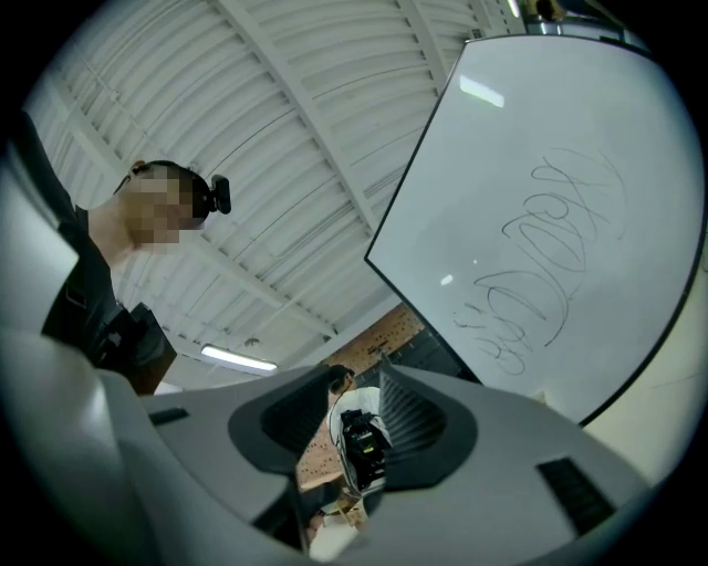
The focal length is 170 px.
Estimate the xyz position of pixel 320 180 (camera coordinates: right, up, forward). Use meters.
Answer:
(-0.318, 1.024, 1.531)

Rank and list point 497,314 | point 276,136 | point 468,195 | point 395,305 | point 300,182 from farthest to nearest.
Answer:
point 395,305 → point 300,182 → point 276,136 → point 468,195 → point 497,314

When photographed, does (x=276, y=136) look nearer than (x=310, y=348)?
Yes

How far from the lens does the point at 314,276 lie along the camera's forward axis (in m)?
2.263

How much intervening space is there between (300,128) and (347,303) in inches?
101.06

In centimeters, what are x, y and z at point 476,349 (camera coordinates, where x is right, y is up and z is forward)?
(31.9, -17.5, 35.2)

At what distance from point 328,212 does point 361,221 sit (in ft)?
1.508

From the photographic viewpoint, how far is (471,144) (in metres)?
0.351

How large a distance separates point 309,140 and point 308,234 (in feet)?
3.202

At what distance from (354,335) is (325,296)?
0.898 metres

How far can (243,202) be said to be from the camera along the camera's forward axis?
1347 mm

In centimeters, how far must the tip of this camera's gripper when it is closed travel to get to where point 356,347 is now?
285.6

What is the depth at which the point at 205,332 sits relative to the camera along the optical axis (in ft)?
6.405

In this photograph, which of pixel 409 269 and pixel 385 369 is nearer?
pixel 385 369

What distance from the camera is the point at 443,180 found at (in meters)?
0.445

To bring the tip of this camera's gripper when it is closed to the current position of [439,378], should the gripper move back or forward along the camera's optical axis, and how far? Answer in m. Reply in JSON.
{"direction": "back", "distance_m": 0.029}

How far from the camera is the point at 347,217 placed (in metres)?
1.919

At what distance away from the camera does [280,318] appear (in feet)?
8.038

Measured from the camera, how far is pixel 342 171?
4.583 feet

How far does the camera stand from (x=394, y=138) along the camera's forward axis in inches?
59.79

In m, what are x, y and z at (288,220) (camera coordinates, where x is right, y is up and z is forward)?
(-0.670, 0.645, 1.647)

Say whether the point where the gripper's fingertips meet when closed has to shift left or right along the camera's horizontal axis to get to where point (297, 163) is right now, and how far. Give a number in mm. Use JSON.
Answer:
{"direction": "left", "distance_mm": 506}

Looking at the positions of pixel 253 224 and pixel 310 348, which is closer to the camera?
pixel 253 224

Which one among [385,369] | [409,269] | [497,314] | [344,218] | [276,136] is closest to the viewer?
[385,369]

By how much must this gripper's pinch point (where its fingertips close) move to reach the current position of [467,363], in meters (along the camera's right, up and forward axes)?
(0.313, -0.164, 0.258)

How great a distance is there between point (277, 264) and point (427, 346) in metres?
1.929

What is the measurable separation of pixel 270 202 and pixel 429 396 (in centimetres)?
182.5
